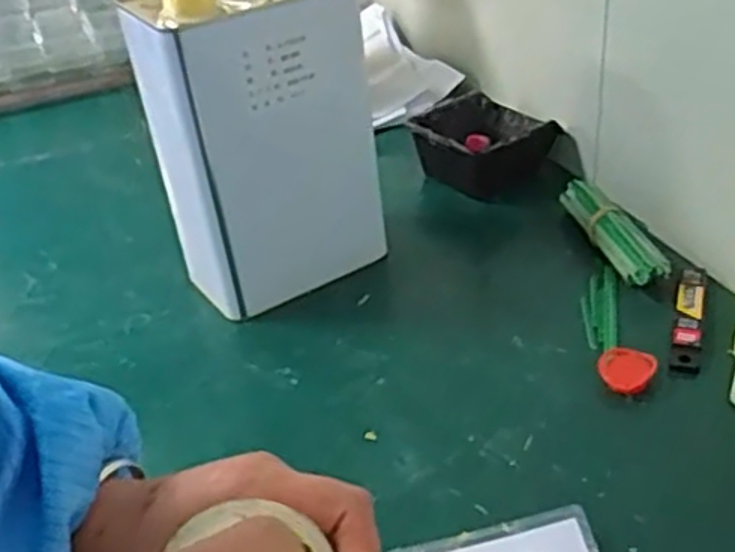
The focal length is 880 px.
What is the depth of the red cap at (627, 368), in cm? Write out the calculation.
Opposite edges: (596, 367), (658, 367)
Actual size ≈ 4.8 cm
Size in the image = 658 − 596 = 62 px
Distance = focal length × actual size ÷ size in the image = 880 × 4.8 ÷ 62 = 68.1 cm
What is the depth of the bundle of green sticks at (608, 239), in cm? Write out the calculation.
Opposite edges: (569, 182), (654, 279)
Actual size ≈ 12.2 cm
Size in the image = √((654 − 569)² + (279 − 182)²) = 129 px
Distance = focal length × actual size ÷ size in the image = 880 × 12.2 ÷ 129 = 83.2 cm
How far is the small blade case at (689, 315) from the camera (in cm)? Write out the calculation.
Opposite edges: (692, 268), (682, 373)
Actual size ≈ 8.8 cm
Size in the image = √((692 − 682)² + (373 − 268)²) = 105 px
Distance = focal length × actual size ÷ size in the image = 880 × 8.8 ÷ 105 = 73.8 cm
